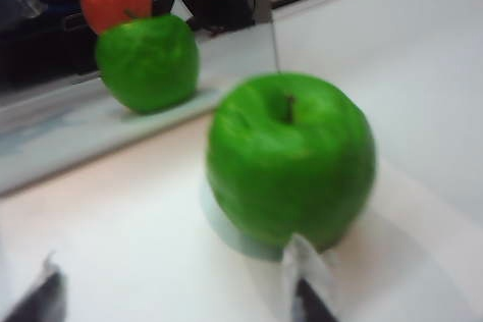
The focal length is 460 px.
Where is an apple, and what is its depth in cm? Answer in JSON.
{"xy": [290, 158], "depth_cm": 18.6}
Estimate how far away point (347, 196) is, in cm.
19.5
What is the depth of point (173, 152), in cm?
28.2
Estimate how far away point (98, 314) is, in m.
0.209
